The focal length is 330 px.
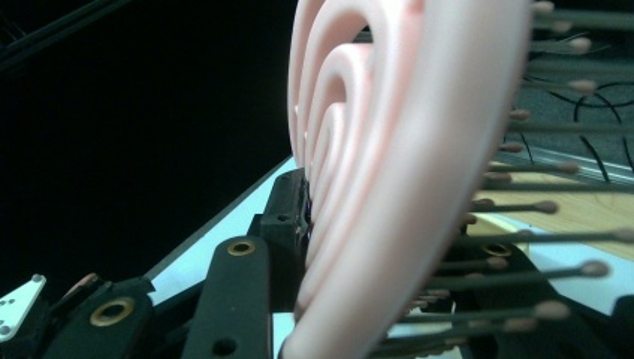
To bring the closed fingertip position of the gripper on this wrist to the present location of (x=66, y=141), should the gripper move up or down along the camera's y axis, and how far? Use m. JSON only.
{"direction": "up", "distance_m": 0.111}

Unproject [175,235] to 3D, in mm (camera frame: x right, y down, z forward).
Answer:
(-496, 200, 1144)

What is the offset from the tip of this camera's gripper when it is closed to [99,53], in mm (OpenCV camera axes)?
(-609, -355, 780)

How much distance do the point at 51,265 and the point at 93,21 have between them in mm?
698

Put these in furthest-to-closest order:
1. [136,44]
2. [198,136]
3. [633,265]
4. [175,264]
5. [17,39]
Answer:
1. [198,136]
2. [136,44]
3. [17,39]
4. [175,264]
5. [633,265]

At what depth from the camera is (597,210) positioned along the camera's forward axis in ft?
1.12

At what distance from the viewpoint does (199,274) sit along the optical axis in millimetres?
485

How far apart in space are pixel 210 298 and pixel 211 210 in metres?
1.20

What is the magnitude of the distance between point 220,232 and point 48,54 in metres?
0.73

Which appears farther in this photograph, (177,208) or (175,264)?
(177,208)

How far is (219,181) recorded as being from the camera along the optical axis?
3.919 feet

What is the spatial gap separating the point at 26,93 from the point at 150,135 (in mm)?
304

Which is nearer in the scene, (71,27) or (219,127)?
(71,27)

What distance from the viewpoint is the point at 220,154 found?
3.848 ft

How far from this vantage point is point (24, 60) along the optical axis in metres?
0.81

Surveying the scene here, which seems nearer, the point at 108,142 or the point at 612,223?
the point at 612,223

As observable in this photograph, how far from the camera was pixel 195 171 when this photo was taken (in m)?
1.13

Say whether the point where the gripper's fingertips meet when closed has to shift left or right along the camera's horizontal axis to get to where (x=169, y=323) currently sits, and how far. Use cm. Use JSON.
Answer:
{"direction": "left", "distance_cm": 3.8}

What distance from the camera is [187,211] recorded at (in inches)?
45.19

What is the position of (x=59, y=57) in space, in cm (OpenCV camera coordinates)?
(-67.6, -31.9, 84.8)

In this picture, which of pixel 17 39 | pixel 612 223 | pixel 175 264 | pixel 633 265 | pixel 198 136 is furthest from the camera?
pixel 198 136

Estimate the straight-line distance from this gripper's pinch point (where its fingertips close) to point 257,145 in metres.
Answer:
1.18

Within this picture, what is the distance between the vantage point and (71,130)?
896mm

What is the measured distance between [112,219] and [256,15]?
0.82 m

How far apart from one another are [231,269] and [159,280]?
0.52 metres

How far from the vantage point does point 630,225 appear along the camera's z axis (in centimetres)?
32.2

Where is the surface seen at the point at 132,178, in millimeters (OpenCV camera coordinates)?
(-578, -1, 1016)
